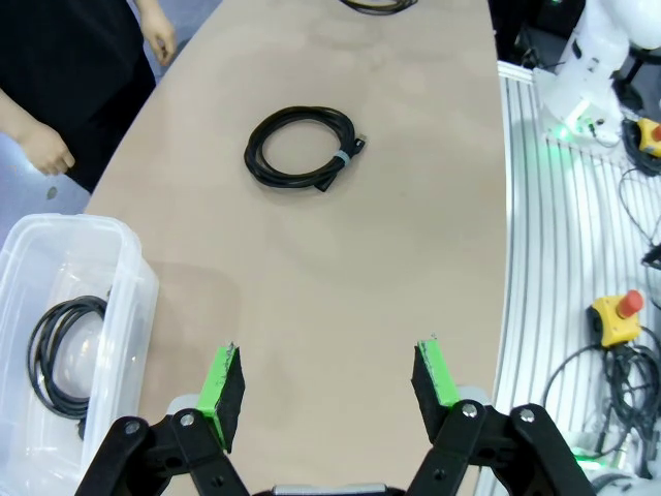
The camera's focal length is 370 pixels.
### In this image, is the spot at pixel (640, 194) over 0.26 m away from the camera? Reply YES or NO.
YES

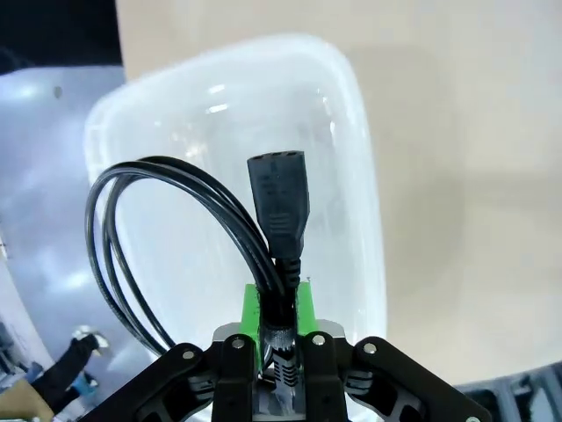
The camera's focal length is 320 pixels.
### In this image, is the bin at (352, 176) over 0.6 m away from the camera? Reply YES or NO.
NO

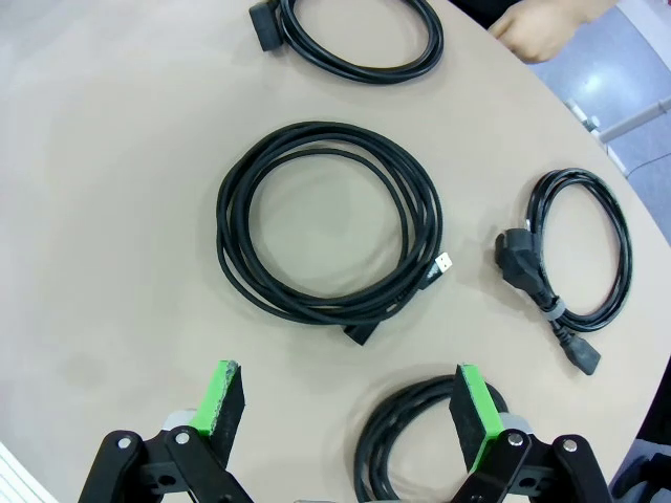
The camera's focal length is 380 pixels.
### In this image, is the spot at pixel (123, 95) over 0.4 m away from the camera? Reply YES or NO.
NO

